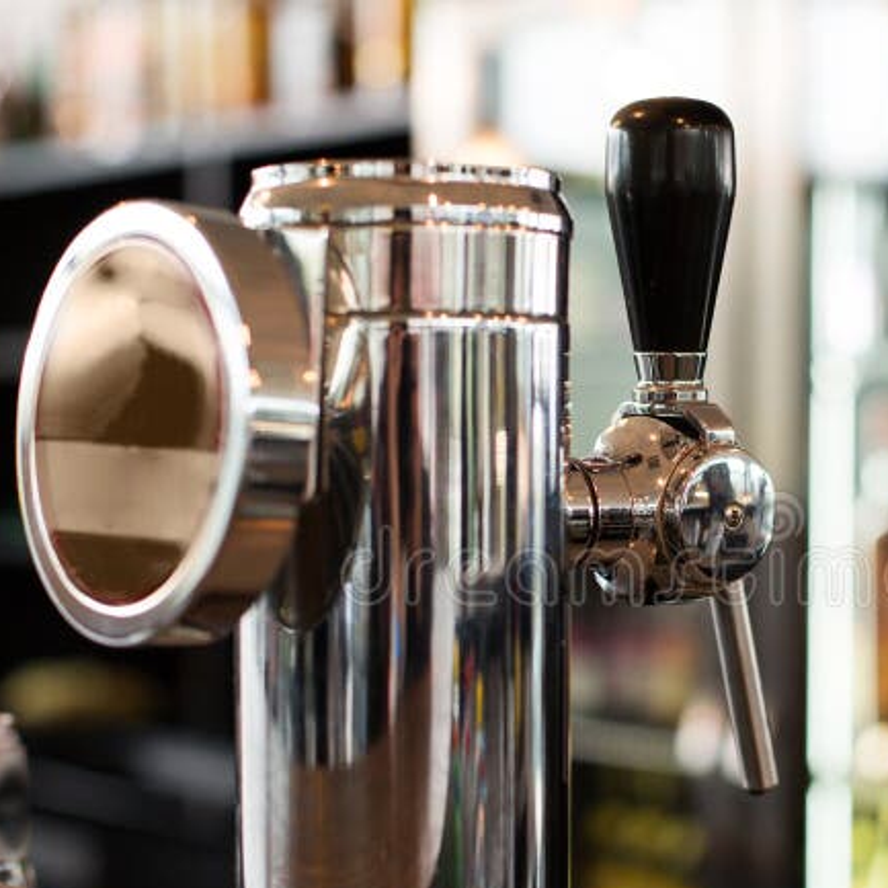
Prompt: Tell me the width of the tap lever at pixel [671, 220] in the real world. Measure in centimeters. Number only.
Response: 4.3

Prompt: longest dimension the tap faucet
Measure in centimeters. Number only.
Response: 25.3

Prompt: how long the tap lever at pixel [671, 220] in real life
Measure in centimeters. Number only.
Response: 10.2

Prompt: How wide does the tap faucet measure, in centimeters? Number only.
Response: 5.5

